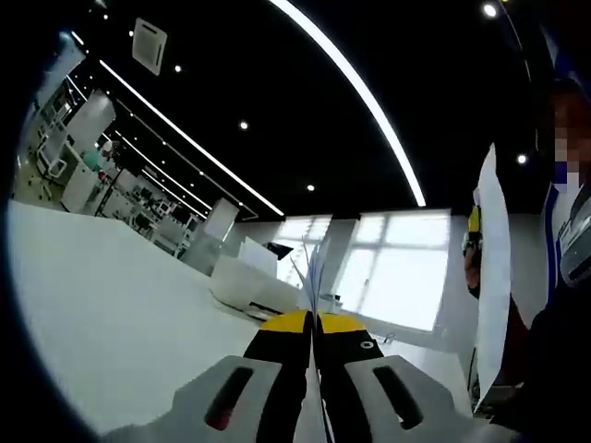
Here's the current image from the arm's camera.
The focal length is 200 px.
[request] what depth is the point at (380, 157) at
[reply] It's roughly 261.2 centimeters from the lens.
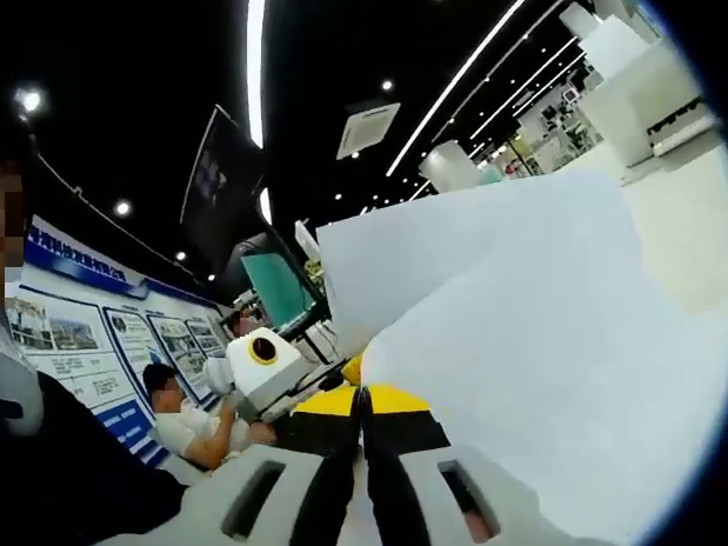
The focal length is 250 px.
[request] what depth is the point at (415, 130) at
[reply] It's roughly 421.8 centimeters from the lens.
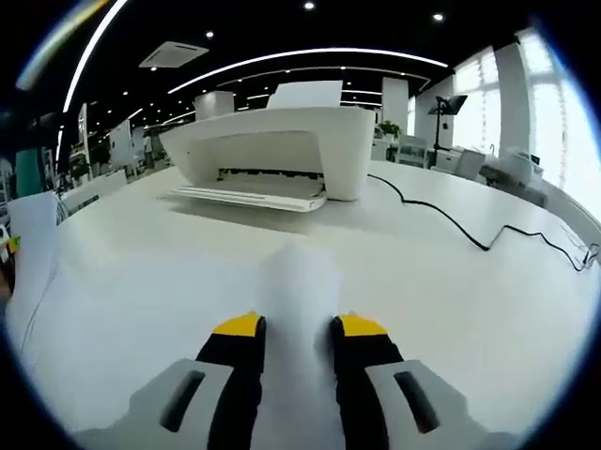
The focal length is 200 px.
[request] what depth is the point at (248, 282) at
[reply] It's roughly 16.2 centimeters from the lens.
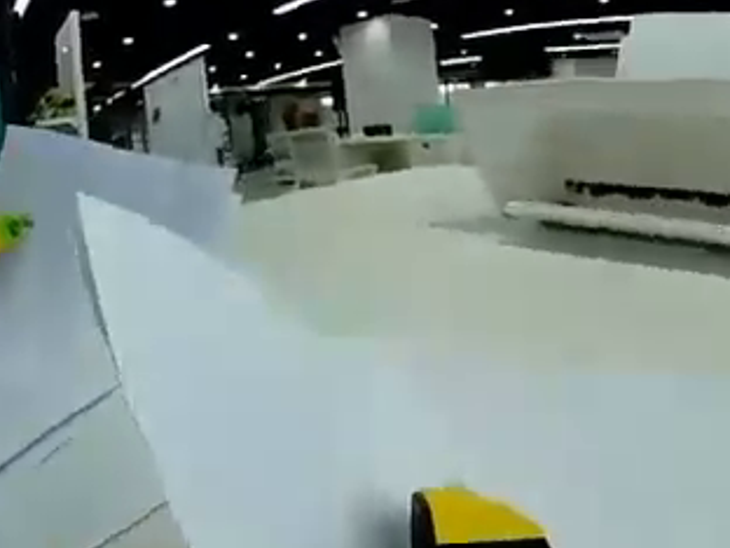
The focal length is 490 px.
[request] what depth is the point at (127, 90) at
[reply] It's roughly 482.0 centimeters from the lens.
